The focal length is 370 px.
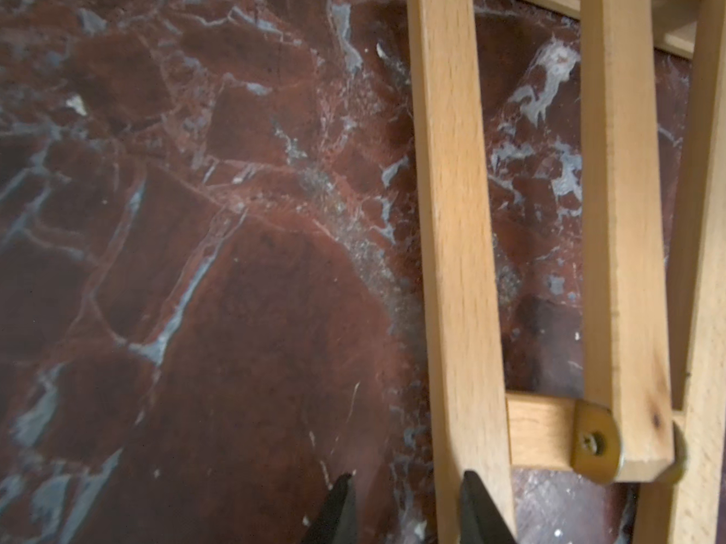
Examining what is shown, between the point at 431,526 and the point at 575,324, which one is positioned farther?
the point at 575,324

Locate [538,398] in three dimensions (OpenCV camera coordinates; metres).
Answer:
(0.051, 0.035, 0.100)

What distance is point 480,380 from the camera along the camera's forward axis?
0.096 m

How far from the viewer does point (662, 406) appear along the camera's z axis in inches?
3.53

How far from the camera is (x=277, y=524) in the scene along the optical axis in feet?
0.336

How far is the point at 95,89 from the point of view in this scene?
0.127 metres

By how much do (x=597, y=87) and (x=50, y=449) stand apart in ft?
0.582

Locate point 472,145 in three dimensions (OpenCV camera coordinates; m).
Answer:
(0.034, -0.036, 0.109)

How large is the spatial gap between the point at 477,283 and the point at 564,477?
2.91 inches

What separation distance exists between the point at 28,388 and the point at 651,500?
0.605 feet

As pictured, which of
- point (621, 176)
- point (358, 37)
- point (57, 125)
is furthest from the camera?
point (358, 37)

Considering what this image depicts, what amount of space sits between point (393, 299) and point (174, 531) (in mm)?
83

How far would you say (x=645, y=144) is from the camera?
102 mm

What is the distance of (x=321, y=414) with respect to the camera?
111 millimetres

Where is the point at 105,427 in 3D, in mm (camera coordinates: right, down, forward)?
(-66, 38, 103)

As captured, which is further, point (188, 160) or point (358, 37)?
point (358, 37)

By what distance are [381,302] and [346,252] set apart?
2.0 cm

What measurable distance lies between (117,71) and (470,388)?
14.3 cm

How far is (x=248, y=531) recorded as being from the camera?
101mm

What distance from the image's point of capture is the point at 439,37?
4.50 inches

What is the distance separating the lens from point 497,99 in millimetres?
154

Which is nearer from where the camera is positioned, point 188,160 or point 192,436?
point 192,436

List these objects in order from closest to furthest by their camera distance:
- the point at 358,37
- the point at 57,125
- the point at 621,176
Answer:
1. the point at 621,176
2. the point at 57,125
3. the point at 358,37
